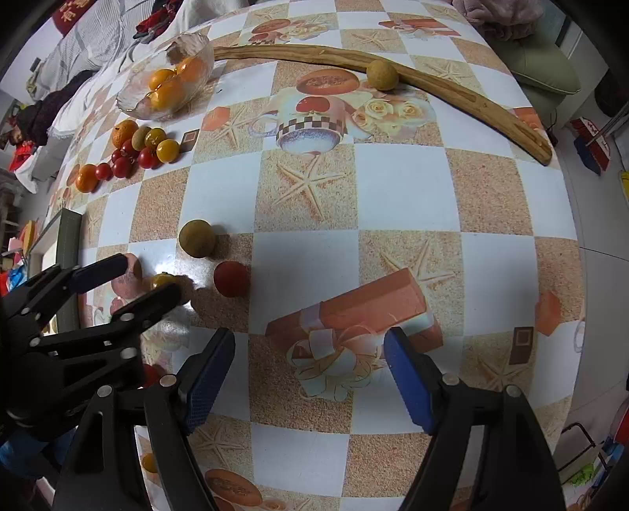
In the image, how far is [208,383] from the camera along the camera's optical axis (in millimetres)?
78

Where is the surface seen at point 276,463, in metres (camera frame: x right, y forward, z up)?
(-0.025, 0.120, -0.143)

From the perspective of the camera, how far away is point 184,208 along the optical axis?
166 mm

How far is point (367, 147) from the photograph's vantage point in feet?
0.49

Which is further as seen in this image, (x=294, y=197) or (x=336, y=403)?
(x=294, y=197)

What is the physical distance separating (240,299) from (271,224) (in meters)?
0.05

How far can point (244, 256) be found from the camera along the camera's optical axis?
0.15m

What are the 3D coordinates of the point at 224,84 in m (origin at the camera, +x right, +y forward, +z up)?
(-0.091, 0.191, 0.178)

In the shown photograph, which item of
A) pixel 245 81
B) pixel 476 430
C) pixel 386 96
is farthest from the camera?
pixel 245 81

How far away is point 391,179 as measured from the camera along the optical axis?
0.14 meters

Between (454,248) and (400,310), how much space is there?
0.05 metres

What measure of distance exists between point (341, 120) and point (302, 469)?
249 millimetres

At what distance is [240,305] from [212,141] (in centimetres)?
13.7

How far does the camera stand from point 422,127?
14.7 cm

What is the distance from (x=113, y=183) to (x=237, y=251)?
20.2 cm

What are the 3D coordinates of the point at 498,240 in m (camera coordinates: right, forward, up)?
(0.120, 0.124, 0.012)

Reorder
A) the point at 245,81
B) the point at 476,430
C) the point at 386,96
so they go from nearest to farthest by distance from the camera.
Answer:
1. the point at 476,430
2. the point at 386,96
3. the point at 245,81

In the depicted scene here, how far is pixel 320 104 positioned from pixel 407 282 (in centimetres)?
14.5

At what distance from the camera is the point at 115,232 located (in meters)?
0.18

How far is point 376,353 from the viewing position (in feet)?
0.41

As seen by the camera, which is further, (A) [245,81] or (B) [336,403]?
(A) [245,81]

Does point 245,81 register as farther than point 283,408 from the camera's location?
Yes

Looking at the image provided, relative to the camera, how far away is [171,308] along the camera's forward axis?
0.13 metres
